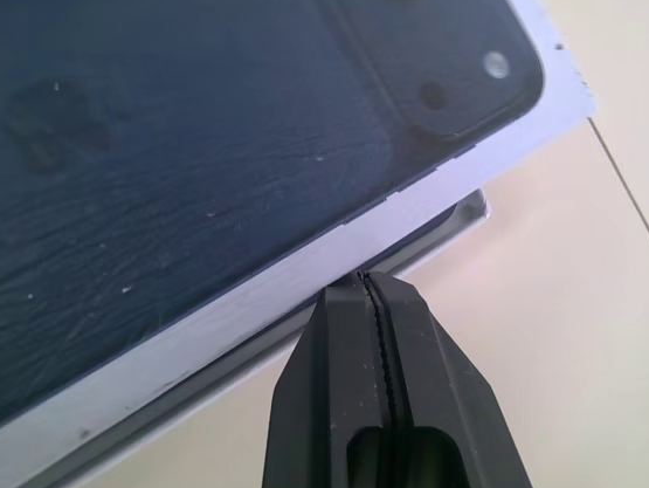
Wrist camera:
[request] What depth would a depth sensor at the camera report for the spot at pixel (411, 400)? Measure in millimeters.
[reply] 62 mm
[request] At what distance from the camera does the spot at pixel (363, 327) appear? Measure in millimeters.
[reply] 75 mm
[request] Need to know if the spot at pixel (9, 452) is further from the camera than the spot at pixel (473, 32). Write 1 for yes and 0 for no.
[reply] 0
[request] In this image, is the spot at pixel (39, 179) over 50 mm away from the camera? Write 1 for yes and 0 for no.
[reply] 1
[request] How far back from the lens is the spot at pixel (104, 169)? Measure in millimeters.
[reply] 88 mm
[request] From this vantage point, how far off is the spot at pixel (484, 382)? Measure in millimeters.
[reply] 68 mm
